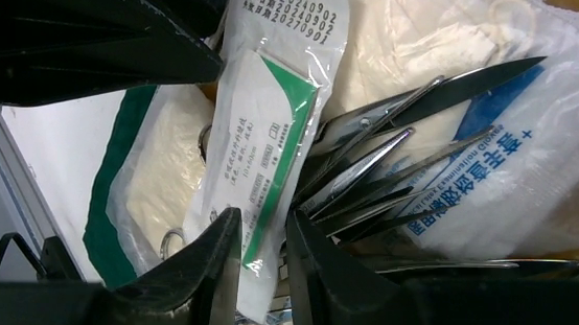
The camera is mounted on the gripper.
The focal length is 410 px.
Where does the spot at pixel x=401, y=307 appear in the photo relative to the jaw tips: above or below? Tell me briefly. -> The spot at pixel x=401, y=307 appears below the jaw tips in the photo.
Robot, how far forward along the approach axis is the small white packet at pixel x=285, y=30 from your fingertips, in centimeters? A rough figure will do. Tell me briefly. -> The small white packet at pixel x=285, y=30: 4cm.
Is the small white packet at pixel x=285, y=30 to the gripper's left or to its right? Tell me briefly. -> I'm going with right.
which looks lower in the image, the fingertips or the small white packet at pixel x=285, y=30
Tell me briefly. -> The fingertips are lower in the image.
